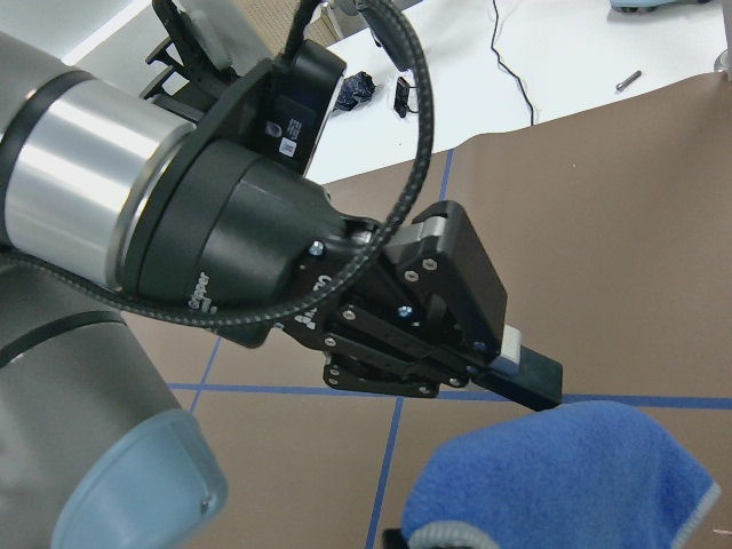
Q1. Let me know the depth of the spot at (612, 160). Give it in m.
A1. 0.649 m

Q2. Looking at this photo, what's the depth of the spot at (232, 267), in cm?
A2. 19.9 cm

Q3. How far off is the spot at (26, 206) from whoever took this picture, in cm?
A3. 19.3 cm

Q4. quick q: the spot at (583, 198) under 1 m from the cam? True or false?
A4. True

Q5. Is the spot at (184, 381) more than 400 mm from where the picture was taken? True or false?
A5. True

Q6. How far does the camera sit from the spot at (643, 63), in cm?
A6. 84.5 cm

